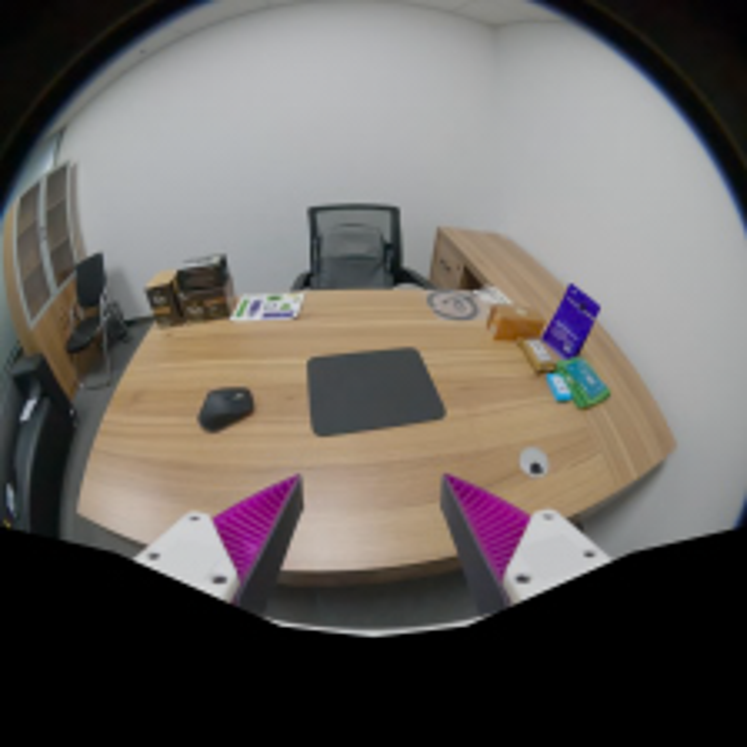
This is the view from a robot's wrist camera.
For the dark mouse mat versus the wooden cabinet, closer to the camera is the dark mouse mat.
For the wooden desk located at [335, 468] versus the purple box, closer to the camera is the wooden desk.
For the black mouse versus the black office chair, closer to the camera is the black mouse.
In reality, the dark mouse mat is 24.6 centimeters wide.
